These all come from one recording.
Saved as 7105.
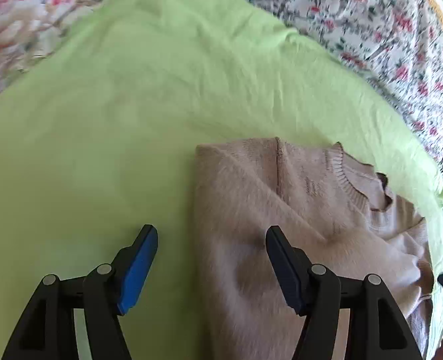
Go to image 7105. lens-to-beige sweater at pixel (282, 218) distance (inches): 5.4
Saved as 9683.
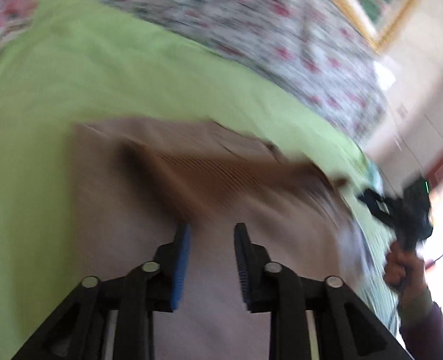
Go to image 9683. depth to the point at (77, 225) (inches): 4.8
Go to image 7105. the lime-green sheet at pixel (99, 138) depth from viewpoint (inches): 5.3
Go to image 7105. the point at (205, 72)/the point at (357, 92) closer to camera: point at (205, 72)
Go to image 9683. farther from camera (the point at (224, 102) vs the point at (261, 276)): point at (224, 102)
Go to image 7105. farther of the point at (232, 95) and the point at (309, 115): point at (309, 115)
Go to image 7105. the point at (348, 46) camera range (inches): 8.8
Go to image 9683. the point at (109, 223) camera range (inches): 5.0
